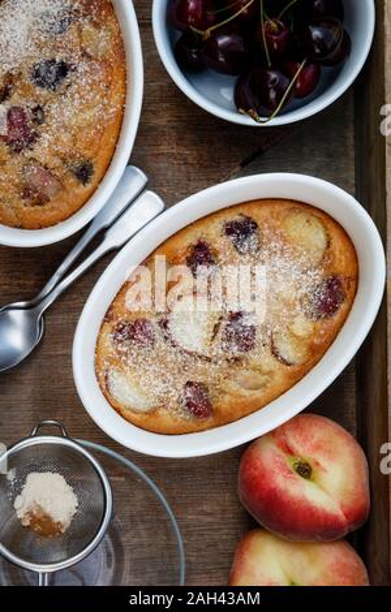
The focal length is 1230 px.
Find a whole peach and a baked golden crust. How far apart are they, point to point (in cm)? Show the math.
Whole peach: at (295, 563), depth ≈ 67.5 cm
Baked golden crust: at (227, 335), depth ≈ 65.1 cm
Gap in the image plane ≈ 13.1 cm
Depth gap = 67.5 − 65.1 = 2.4 cm
Distance = √(gap in the image plane² + depth gap²) = √(13.1² + 2.4²) = 13.3 cm
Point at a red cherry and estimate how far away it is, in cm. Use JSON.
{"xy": [226, 50], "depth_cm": 63.7}
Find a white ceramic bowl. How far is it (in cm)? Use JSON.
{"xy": [300, 389], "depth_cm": 65.2}
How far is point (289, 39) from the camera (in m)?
0.635
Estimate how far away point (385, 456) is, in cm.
66.1
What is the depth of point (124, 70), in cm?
64.7
